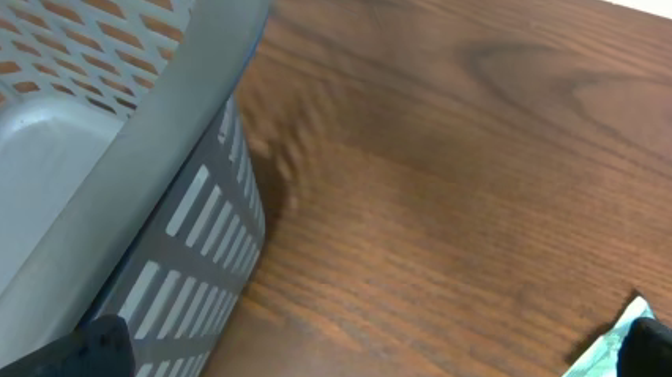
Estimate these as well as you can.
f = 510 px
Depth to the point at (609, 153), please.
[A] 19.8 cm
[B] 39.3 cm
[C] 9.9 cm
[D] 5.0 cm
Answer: B
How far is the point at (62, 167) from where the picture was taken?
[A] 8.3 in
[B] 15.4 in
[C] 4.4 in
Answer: B
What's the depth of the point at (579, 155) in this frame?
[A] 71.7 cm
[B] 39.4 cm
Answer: B
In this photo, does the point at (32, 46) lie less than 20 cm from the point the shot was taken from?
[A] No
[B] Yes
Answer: A
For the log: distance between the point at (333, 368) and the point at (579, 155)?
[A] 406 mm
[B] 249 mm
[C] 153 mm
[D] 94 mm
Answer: B
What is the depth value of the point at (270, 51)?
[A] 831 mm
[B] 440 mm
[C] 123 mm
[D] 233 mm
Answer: B
